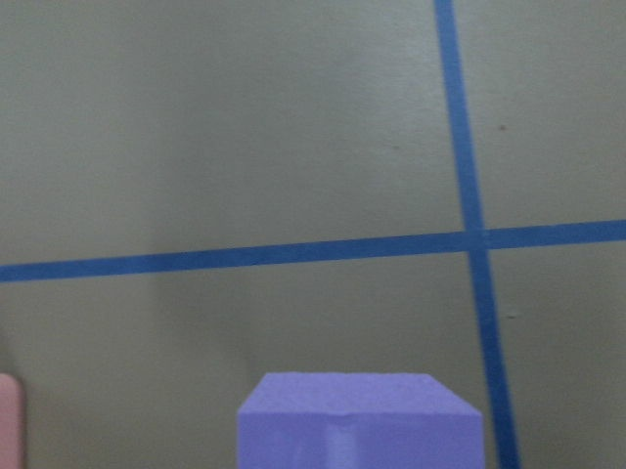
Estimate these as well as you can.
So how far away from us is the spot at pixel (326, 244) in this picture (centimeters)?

Roughly 24.0 cm

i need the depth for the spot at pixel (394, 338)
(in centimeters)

Roughly 22.8 cm

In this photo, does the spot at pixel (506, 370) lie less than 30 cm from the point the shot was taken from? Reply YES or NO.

YES

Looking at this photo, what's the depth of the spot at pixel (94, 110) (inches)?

Roughly 10.7 in

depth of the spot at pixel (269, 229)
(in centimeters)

Roughly 24.6 cm

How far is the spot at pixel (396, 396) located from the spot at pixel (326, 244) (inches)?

Roughly 5.1 in

